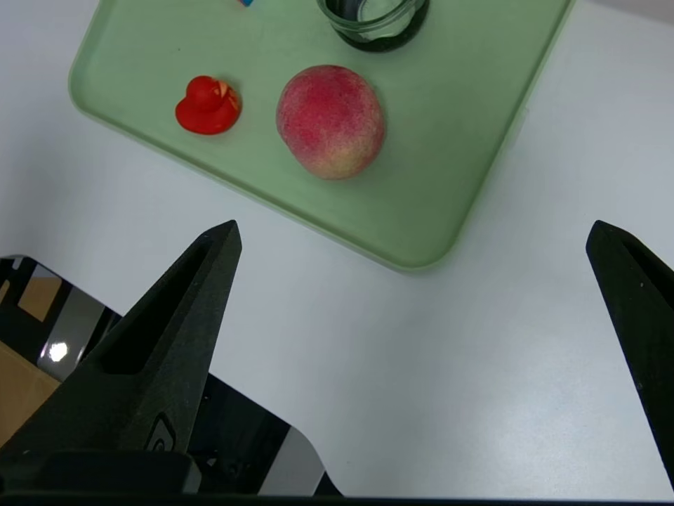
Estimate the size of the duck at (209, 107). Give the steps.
Real size ≈ 4.7 cm
Opposite edges: (195, 134), (223, 82)
Apparent size = √((223 - 195)² + (134 - 82)²) = 59 px
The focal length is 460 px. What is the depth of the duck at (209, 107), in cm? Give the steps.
Depth = focal length · real size / apparent size = 460 · 4.7 / 59 = 36.6 cm
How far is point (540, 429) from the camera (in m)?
0.300
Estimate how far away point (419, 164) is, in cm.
33.5
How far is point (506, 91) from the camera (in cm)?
32.3
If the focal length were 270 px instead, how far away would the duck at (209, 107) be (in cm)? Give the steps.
Depth = focal length · real size / apparent size = 270 · 4.7 / 59 = 21.5 cm
